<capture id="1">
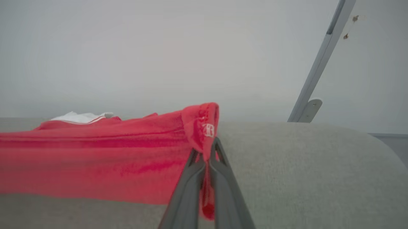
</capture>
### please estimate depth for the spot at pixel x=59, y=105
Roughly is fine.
0.47 m

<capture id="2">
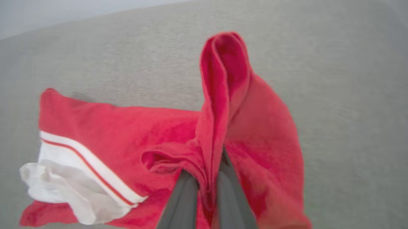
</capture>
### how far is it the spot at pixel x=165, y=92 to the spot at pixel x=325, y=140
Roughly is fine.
0.20 m

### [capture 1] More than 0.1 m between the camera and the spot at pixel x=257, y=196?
yes

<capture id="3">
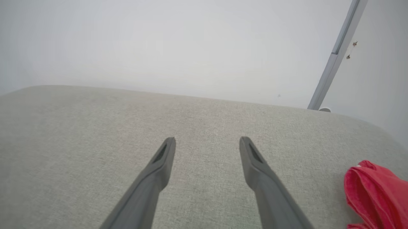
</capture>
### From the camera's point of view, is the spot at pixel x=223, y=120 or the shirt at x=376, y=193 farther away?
the spot at pixel x=223, y=120

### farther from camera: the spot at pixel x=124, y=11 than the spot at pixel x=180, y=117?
yes

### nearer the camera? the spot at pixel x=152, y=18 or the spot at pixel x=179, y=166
the spot at pixel x=179, y=166

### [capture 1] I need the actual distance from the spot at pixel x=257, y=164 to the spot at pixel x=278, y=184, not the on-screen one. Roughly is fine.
0.04 m

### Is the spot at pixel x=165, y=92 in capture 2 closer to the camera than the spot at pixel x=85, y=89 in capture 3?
yes

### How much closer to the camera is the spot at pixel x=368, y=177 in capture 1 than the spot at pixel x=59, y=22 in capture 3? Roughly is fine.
0.29 m

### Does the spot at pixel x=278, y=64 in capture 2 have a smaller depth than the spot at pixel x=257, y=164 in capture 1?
yes

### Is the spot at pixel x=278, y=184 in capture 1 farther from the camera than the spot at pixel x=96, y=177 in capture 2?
yes

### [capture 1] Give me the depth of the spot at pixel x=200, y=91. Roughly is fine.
0.43 m

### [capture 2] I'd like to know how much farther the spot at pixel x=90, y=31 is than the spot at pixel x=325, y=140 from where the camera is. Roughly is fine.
0.16 m

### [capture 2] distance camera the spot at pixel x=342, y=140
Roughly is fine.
0.16 m

